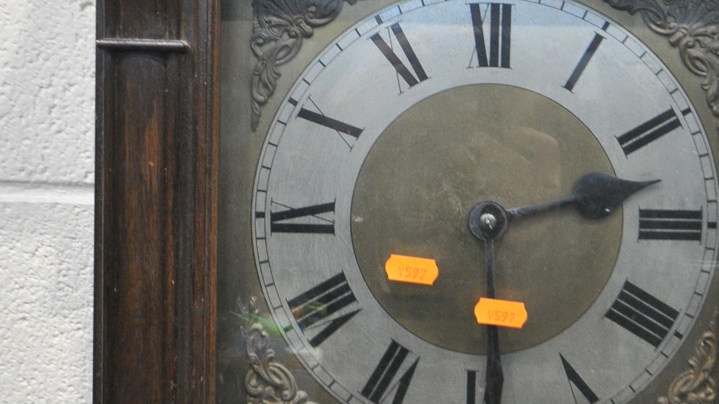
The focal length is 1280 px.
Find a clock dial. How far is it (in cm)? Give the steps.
Pixel: (465, 170)
Edges: (265, 295), (706, 137)
Apparent span = sqrt((706 - 265)^2 + (295 - 137)^2) = 468 px
True span: about 25.6 cm
Depth = focal length * true span / apparent span = 1280 * 25.6 / 468 = 70.0 cm
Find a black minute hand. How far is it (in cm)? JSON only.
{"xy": [493, 355], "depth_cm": 69.8}
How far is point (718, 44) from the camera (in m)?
0.699
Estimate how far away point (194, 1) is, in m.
0.678
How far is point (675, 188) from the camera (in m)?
0.700
